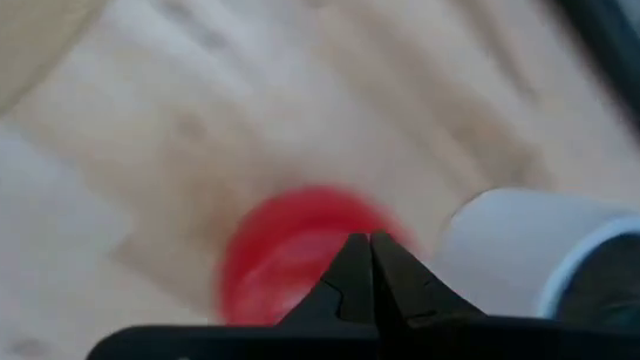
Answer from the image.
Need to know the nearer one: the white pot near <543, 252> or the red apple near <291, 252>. the white pot
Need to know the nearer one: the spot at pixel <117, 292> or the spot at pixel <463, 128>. the spot at pixel <117, 292>
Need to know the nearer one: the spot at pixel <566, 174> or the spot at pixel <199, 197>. the spot at pixel <199, 197>
